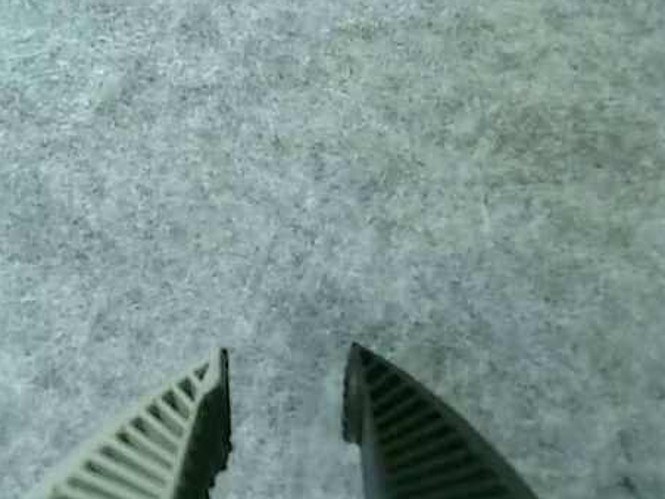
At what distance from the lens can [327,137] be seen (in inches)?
6.81

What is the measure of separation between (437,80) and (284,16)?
4.4cm

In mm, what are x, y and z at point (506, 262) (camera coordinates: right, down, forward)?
(44, 3, 170)

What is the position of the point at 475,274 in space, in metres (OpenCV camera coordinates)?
(0.036, 0.006, 0.169)

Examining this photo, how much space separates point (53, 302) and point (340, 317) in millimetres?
72

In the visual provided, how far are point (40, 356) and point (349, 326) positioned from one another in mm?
77

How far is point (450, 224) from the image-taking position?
170 millimetres

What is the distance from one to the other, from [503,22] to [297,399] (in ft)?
0.371

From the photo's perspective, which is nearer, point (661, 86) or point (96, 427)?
point (96, 427)

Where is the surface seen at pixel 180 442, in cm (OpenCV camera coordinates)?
(-2.3, 2.9, 10.0)

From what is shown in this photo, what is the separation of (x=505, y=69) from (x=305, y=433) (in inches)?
4.23

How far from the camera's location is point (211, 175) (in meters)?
0.170

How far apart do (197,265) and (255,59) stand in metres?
0.057

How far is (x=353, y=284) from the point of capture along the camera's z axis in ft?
0.549

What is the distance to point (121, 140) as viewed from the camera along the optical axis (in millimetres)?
171

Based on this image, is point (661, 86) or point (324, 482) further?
point (661, 86)

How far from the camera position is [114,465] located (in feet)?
0.307

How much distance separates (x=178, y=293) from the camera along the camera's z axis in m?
0.166

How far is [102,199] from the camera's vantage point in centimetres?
16.9

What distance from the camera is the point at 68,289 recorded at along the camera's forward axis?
0.165 meters
